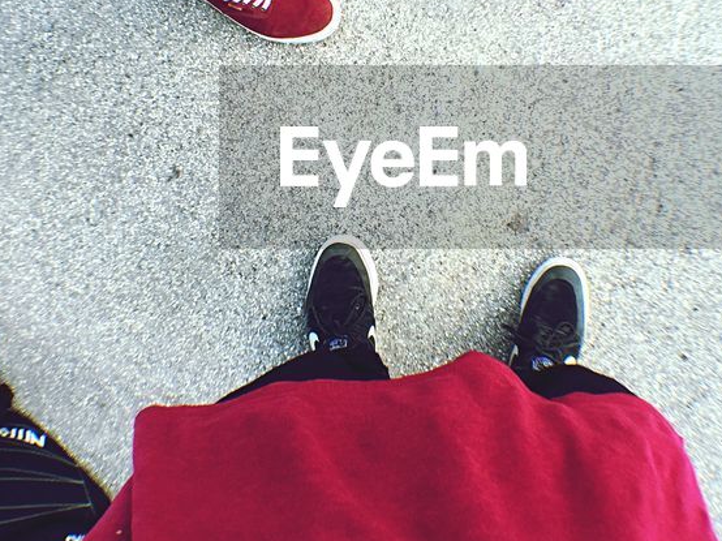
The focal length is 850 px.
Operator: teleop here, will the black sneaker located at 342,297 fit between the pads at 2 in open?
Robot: no
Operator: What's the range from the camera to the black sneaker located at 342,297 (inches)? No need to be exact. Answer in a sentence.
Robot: Seen from the camera, the black sneaker located at 342,297 lies at a depth of 49 in.
